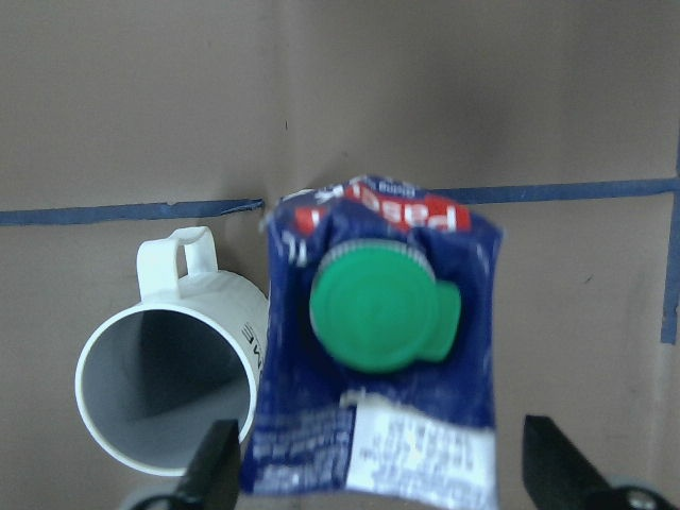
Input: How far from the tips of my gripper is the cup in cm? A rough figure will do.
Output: 18 cm
